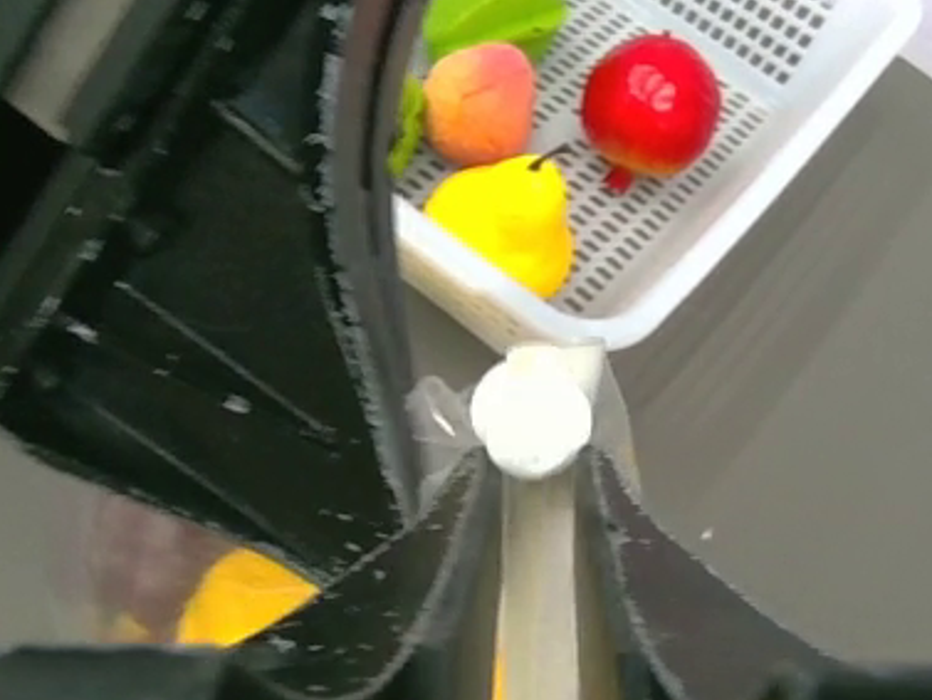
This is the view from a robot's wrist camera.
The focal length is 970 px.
**Question:** For a viewer looking at a mirror reflection of this photo, which item sits on the left-hand side, the yellow pear near 503,209 or the red apple near 651,97? Answer in JSON.
**Answer:** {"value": "the red apple"}

**Question:** Which way should the camera pan to push the red apple near 651,97 further from the centre of the view, right or left? Answer in JSON.
**Answer:** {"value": "left"}

**Question:** Suppose the gripper picks items starting from the bottom of the frame and working up. Which of the red apple near 651,97 or the yellow pear near 503,209 does it pick second? Answer in JSON.
**Answer:** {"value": "the red apple"}

